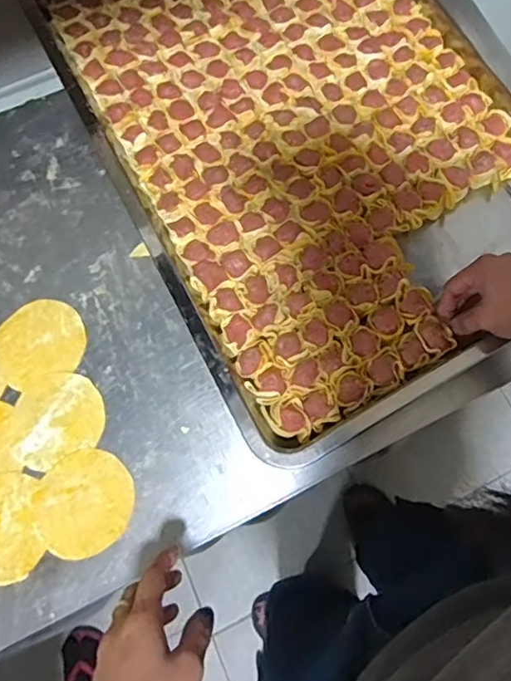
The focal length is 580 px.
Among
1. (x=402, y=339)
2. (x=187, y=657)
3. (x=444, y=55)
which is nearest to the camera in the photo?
(x=187, y=657)

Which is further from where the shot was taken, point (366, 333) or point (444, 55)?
point (444, 55)

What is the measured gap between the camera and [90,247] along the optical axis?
0.583 m

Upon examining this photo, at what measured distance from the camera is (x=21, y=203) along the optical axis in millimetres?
598

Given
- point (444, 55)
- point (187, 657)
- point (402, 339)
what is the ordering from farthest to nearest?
1. point (444, 55)
2. point (402, 339)
3. point (187, 657)

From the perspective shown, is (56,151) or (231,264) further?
(56,151)

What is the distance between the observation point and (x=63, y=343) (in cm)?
56.1

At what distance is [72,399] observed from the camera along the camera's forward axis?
55.2 cm

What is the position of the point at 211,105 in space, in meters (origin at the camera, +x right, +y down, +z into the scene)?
(-0.044, -0.237, 0.565)

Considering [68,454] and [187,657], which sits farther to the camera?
[68,454]

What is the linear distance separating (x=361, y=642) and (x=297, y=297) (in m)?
0.266

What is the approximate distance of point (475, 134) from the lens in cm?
53.3

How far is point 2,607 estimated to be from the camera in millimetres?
520

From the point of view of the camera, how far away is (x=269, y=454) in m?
0.479

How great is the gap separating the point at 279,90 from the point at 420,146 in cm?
15.3

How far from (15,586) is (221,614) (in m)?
0.867

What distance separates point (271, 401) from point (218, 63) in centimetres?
34.7

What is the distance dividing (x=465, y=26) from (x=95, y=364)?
19.55 inches

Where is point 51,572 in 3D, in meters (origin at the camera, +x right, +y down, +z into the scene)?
(-0.164, 0.187, 0.522)

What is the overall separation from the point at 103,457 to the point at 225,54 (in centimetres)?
40.9

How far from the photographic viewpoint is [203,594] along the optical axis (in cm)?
130.1

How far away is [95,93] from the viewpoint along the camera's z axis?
576 millimetres

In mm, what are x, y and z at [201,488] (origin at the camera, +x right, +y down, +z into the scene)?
(-44, 125, 524)
